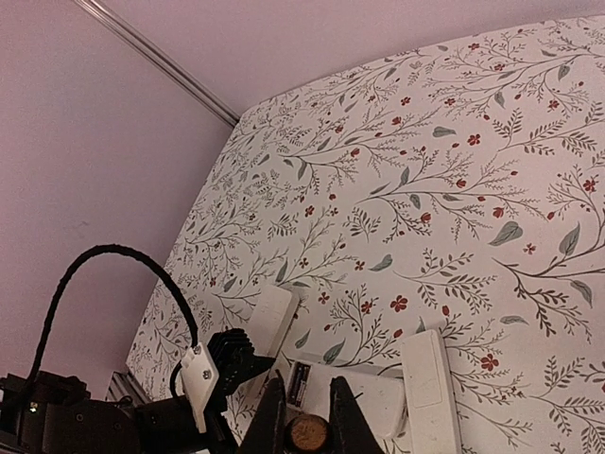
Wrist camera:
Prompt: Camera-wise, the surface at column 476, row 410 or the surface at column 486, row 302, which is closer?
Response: the surface at column 476, row 410

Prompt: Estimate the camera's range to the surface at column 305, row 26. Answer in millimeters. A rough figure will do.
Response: 530 millimeters

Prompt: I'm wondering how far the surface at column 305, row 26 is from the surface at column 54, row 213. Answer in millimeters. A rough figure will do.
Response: 635 millimeters

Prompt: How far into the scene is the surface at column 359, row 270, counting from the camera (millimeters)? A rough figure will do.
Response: 343 millimeters

